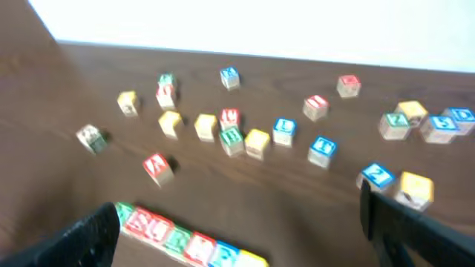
In this image, is the soccer-ball block at pixel (315, 104) less than 700 millimeters from the tips of the fingers? Return a boolean.
True
Robot, how far are your fingertips from the ball-picture cube at pixel (462, 115)? Tell me briefly.
Something like 436 millimeters.
